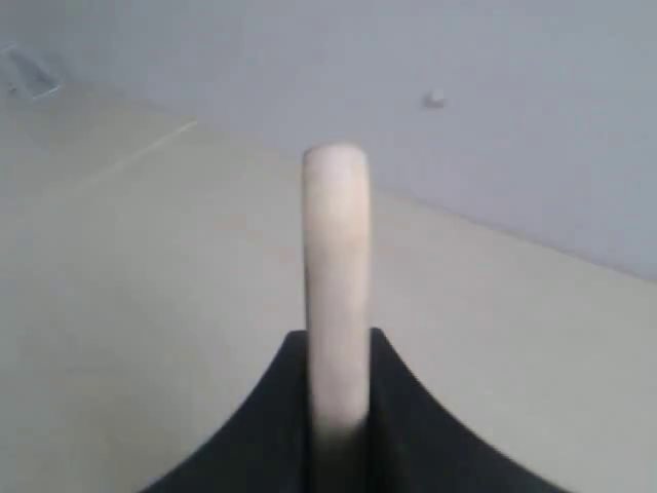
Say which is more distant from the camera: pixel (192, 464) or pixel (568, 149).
pixel (568, 149)
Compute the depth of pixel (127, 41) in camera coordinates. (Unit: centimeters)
92.0
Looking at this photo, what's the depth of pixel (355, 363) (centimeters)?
8.4
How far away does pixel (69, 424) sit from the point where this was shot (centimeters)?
43.9
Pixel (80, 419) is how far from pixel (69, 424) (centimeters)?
1.0
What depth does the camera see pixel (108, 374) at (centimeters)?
47.4
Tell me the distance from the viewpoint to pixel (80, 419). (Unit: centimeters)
44.0
